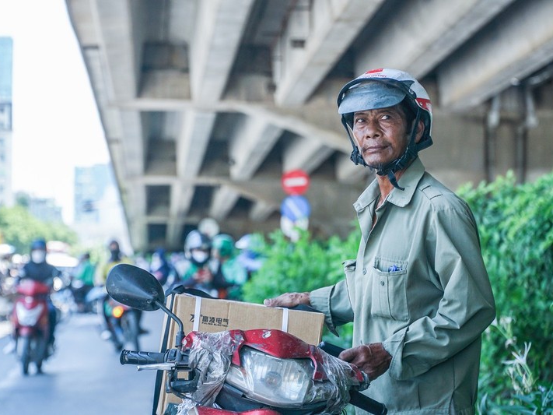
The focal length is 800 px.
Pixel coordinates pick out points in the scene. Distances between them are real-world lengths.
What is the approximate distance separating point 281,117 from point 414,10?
16.8ft

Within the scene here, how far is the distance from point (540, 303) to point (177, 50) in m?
11.4

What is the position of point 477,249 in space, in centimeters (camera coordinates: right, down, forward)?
(60, 12, 236)

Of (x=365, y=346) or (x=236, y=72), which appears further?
(x=236, y=72)

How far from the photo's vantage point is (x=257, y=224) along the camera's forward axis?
40.1 metres

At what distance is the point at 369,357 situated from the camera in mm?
2250

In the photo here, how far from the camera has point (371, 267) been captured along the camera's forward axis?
256 cm

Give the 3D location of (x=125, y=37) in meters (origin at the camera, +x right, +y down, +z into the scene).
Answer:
(-2.16, -2.42, 11.43)

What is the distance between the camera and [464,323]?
2.28 m

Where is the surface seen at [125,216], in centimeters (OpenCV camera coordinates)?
(-798, 49, 4229)

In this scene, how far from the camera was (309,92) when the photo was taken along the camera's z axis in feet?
46.4

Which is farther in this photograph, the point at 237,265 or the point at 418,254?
the point at 237,265

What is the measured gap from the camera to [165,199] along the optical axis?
37871 millimetres

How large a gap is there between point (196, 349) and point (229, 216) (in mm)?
38341

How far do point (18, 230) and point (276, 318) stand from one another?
78869 millimetres

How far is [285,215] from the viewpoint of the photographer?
14.2m

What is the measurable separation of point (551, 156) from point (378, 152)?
14187 millimetres

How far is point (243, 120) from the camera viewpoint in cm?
2006

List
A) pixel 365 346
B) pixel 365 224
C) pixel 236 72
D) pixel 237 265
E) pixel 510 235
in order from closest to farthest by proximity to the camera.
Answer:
pixel 365 346 < pixel 365 224 < pixel 510 235 < pixel 237 265 < pixel 236 72

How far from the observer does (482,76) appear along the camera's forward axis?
12.1m

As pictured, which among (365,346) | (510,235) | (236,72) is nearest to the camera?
(365,346)

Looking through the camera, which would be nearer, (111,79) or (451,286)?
(451,286)

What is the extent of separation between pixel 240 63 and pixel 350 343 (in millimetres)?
10069
